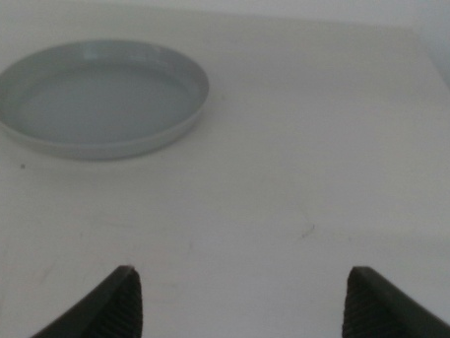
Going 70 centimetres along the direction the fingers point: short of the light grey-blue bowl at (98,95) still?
no
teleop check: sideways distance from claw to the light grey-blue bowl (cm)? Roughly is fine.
12 centimetres left
